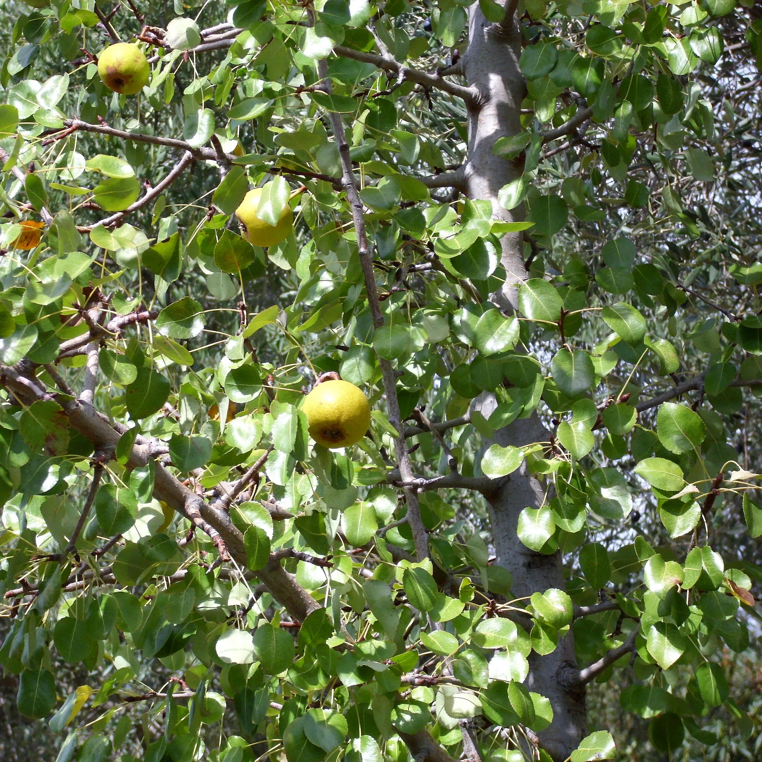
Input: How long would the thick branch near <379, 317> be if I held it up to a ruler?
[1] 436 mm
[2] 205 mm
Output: 1
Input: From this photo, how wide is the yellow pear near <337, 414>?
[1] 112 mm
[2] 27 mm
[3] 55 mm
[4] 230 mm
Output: 3
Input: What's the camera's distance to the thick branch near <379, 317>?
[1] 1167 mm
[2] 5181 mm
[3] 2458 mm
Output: 1
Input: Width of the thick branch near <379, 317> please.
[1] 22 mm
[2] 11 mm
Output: 2
